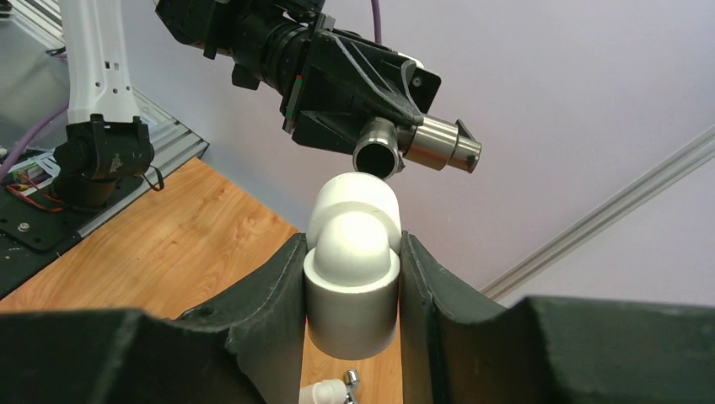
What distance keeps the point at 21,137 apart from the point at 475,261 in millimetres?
859

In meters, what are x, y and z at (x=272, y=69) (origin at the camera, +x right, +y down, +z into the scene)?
(-0.062, -0.099, 0.274)

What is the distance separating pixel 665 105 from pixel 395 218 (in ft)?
2.495

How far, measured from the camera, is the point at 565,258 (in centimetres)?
77.5

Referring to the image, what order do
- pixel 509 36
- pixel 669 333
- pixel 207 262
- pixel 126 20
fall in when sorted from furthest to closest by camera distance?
pixel 126 20, pixel 509 36, pixel 207 262, pixel 669 333

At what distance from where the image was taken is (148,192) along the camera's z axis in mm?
594

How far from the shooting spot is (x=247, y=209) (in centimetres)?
72.4

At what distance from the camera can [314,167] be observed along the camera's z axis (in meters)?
0.780

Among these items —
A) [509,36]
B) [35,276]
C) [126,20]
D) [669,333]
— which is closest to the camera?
[669,333]

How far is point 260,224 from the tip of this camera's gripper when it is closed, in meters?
0.599

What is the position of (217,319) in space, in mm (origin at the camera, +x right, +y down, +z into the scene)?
(-25, 22, 67)

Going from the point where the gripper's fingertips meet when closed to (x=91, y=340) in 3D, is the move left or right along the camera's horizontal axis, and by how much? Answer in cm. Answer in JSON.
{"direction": "left", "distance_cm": 1.8}

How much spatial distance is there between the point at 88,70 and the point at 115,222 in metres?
0.217

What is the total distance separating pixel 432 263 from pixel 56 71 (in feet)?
2.633

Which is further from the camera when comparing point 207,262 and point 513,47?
point 513,47

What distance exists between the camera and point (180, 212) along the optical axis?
61.0 cm

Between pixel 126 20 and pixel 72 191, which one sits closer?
pixel 72 191

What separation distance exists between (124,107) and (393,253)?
0.447 meters

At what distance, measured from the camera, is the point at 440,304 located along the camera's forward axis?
0.250ft

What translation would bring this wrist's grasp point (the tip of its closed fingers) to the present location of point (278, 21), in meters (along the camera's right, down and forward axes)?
(-0.054, -0.160, 0.136)

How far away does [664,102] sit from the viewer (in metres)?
0.635

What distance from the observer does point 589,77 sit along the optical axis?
2.076ft

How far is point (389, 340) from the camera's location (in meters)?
0.130

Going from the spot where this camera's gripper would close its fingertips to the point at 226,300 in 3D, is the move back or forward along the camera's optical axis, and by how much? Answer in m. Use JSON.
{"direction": "back", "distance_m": 0.067}

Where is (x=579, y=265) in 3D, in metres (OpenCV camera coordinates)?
(0.461, 0.134, 0.733)

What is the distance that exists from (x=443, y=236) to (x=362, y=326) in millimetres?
732

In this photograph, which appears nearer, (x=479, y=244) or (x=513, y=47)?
(x=513, y=47)
